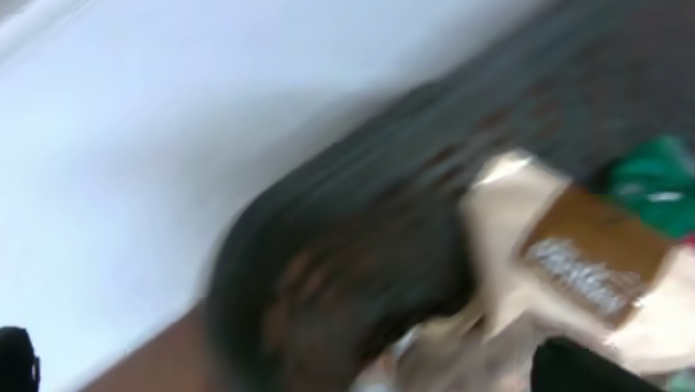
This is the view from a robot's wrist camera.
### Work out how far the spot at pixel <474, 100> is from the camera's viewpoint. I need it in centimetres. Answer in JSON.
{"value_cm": 31}

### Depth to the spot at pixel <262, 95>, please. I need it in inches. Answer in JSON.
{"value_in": 17}

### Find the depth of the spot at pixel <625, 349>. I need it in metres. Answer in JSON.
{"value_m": 0.34}

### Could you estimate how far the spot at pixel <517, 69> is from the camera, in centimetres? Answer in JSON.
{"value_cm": 32}

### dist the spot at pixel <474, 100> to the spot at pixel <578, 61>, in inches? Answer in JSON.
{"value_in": 3}

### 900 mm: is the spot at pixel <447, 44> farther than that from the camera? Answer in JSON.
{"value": false}

